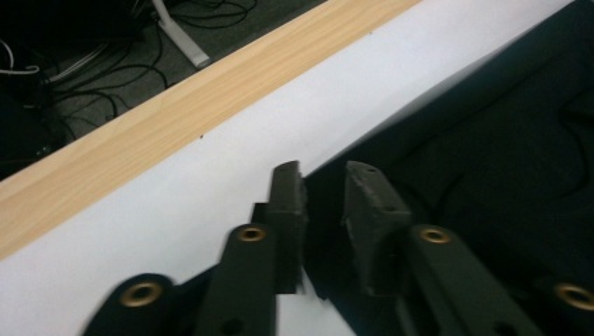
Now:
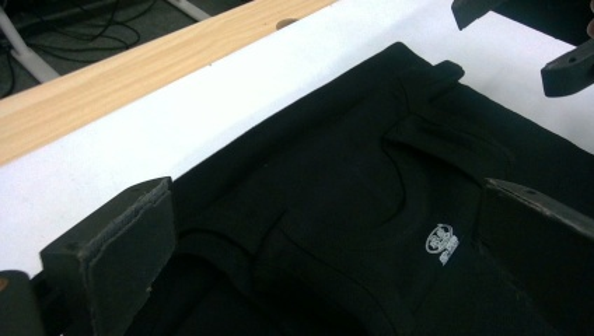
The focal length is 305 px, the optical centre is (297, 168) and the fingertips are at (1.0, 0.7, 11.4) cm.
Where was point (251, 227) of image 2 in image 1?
[432, 184]
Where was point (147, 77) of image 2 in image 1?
[311, 46]
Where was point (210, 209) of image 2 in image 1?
[399, 167]
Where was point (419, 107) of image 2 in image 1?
out of view
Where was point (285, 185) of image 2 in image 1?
[460, 151]
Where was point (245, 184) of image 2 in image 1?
[426, 147]
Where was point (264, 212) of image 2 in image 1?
[442, 173]
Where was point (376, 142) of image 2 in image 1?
[553, 115]
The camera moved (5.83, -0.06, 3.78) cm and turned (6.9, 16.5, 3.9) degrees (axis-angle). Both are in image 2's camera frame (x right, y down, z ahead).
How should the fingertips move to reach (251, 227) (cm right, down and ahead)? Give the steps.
In image 1: (432, 184)
Lens distortion: small
Without the rotation = (432, 184) rotated by (-6.9, -16.5, -3.9) degrees = (339, 213)
Disparity in x = 339 - 251 = 88 px
Pixels from centre = 339 - 297 = 42 px
Depth = (focal length * move right - pixels from centre * move ahead) / disparity = (305 * 5.83 - 42 * 3.78) / 88 = (1778.15 - 158.76) / 88 = 1619.39 / 88 = 18.4 cm
Right of the camera = (x - centre x) * depth / focal length = (251 - 297) * 18.4 / 305 = -2.8 cm
Down from the camera = (y - centre y) * depth / focal length = (227 - 168) * 18.4 / 305 = 3.6 cm
Offset = (right, down, depth) - fingertips = (-2.8, 3.6, 18.4) - (1.0, 0.7, 11.4) = (-3.8, 2.9, 7.0) cm
Would the fingertips close on that exact spot? no
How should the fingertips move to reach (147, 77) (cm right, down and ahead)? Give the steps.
In image 1: (311, 46)
Lens distortion: small
Without the rotation = (311, 46) rotated by (-6.9, -16.5, -3.9) degrees = (216, 86)
Disparity in x = 216 - 147 = 69 px
Pixels from centre = 216 - 297 = -81 px
Depth = (focal length * move right - pixels from centre * move ahead) / disparity = (305 * 5.83 - (-81) * 3.78) / 69 = (1778.15 - (-306.18)) / 69 = 2084.33 / 69 = 30.2 cm
Right of the camera = (x - centre x) * depth / focal length = (147 - 297) * 30.2 / 305 = -14.9 cm
Down from the camera = (y - centre y) * depth / focal length = (77 - 168) * 30.2 / 305 = -9.0 cm
Offset = (right, down, depth) - fingertips = (-14.9, -9.0, 30.2) - (1.0, 0.7, 11.4) = (-15.9, -9.7, 18.8) cm
Would the fingertips close on that exact spot? no
